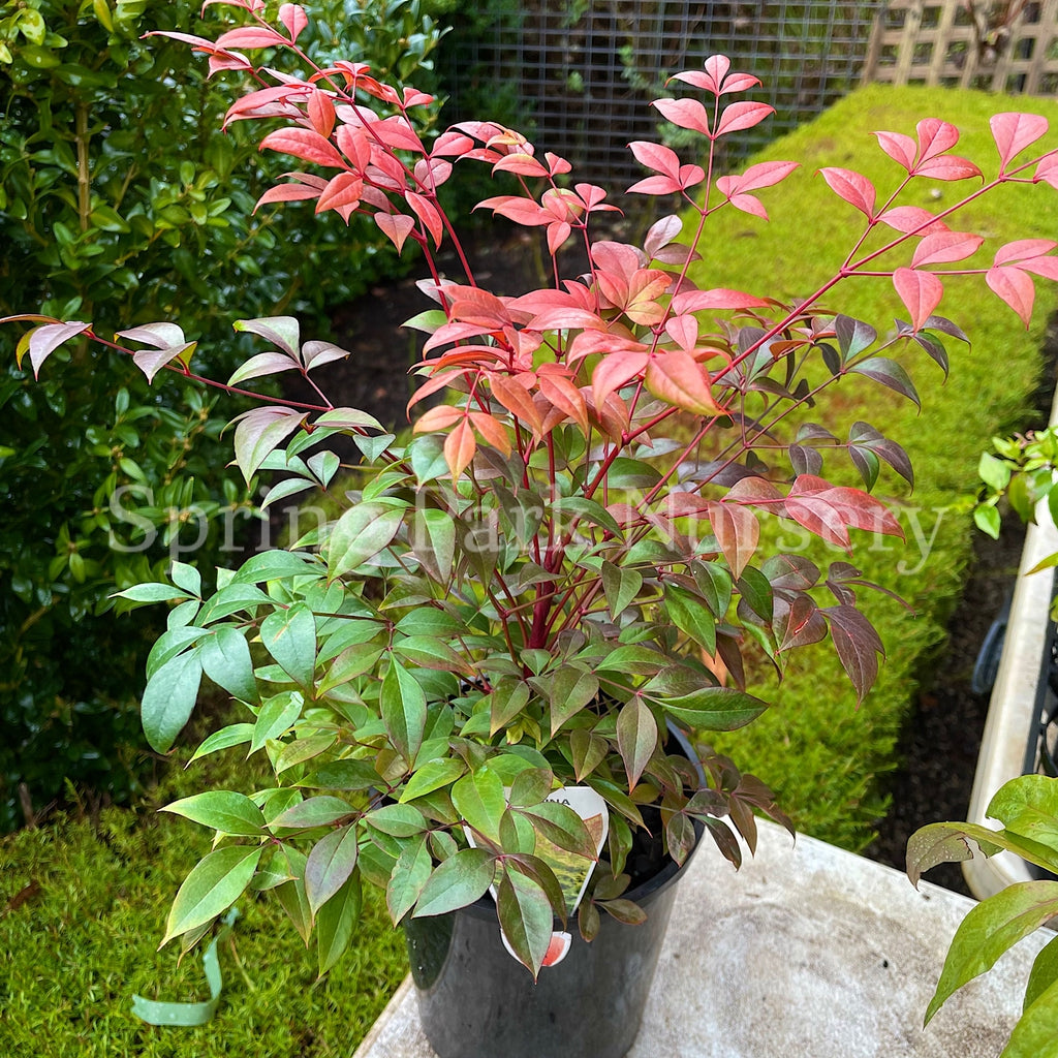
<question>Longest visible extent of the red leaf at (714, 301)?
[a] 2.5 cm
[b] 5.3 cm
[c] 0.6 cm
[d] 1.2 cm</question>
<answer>b</answer>
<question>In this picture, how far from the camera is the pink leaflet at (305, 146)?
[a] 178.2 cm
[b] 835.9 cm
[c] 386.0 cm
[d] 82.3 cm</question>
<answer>d</answer>
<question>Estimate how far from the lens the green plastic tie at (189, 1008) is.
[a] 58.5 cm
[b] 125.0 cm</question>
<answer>b</answer>
